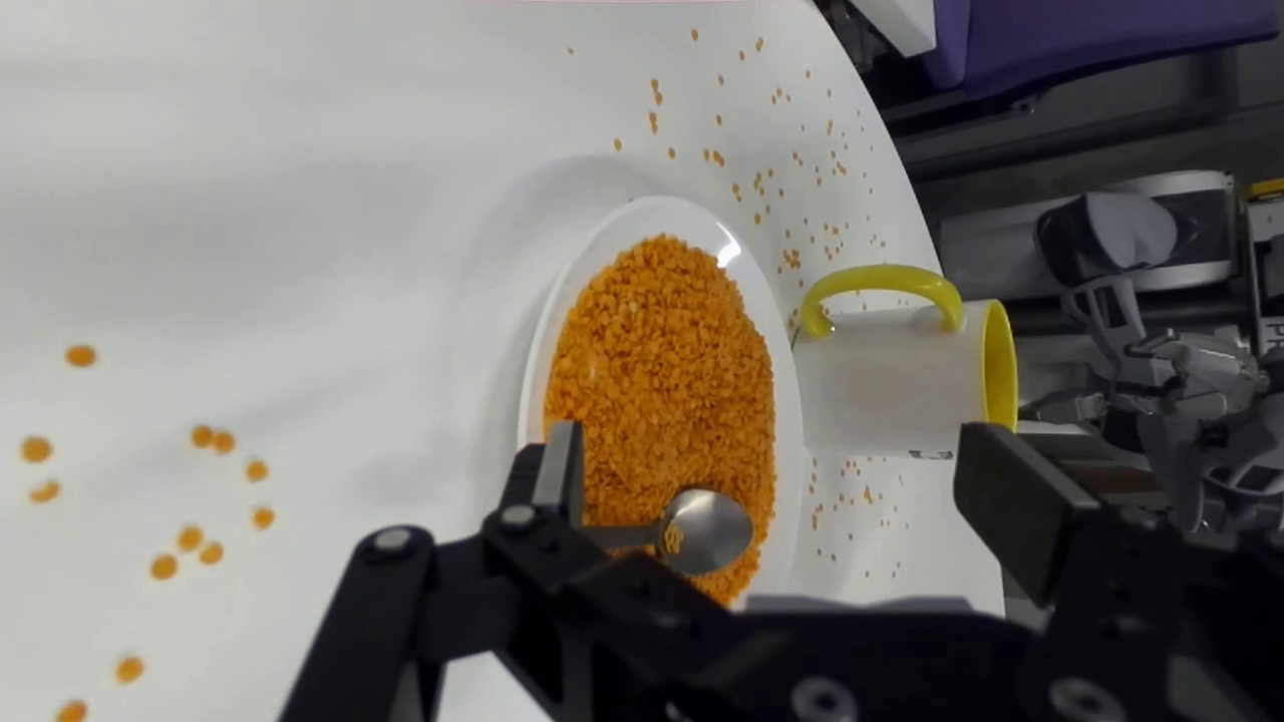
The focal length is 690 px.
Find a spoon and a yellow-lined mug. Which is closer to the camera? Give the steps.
Spoon: pixel (706, 522), depth ≈ 26.6 cm
Yellow-lined mug: pixel (907, 369), depth ≈ 33.0 cm
Depths: 26.6 < 33.0
Closer to the camera: spoon
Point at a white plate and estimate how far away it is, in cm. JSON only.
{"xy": [653, 217], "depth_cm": 25.2}
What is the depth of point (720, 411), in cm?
27.9
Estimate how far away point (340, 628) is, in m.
0.09
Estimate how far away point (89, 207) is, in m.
0.13
